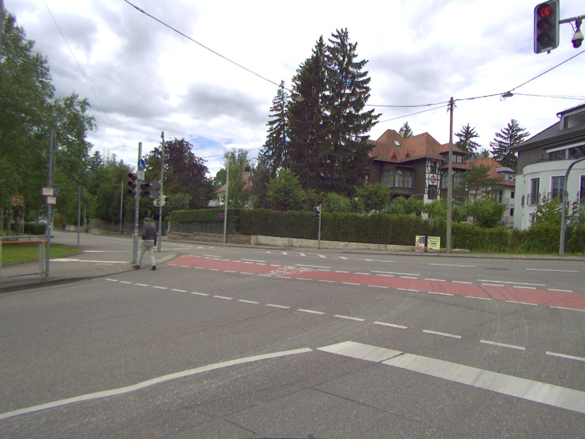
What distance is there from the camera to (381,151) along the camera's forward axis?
55.9 meters

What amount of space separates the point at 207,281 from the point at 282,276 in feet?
6.85

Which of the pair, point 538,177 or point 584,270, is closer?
point 584,270

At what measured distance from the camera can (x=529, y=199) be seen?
112ft

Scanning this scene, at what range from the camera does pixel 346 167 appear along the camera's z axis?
4247 centimetres

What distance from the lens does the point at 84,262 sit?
11813 mm

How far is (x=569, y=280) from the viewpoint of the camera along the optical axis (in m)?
9.88

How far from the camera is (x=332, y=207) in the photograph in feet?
116

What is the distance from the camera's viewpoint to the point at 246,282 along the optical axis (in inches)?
350

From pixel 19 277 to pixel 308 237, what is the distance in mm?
22714

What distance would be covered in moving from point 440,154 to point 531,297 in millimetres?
48734

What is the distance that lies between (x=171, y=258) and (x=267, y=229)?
18.9 meters

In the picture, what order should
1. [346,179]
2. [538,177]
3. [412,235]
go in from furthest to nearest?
[346,179], [538,177], [412,235]

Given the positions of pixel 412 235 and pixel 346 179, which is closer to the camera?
pixel 412 235

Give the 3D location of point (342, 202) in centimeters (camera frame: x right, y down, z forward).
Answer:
(476, -160, 3481)

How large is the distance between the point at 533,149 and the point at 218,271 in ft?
128

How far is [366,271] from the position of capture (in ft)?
36.0

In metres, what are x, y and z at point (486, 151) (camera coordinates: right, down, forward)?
(40.38, -13.61, 76.22)

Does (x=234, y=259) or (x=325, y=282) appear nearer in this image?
(x=325, y=282)

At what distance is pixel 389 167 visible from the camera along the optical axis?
172 feet

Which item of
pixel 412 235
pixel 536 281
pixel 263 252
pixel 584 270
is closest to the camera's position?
pixel 536 281

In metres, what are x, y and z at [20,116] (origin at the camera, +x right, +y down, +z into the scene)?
(-13.29, -4.84, 17.30)

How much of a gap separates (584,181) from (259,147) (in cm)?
4355
